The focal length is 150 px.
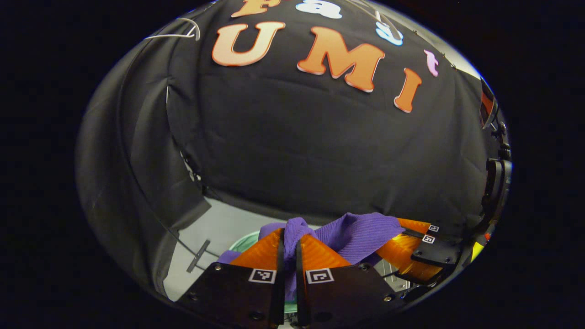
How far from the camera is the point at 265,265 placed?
0.080 metres

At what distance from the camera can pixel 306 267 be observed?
8.4 centimetres

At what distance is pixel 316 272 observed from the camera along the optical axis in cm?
7.2

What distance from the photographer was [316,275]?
0.067 metres
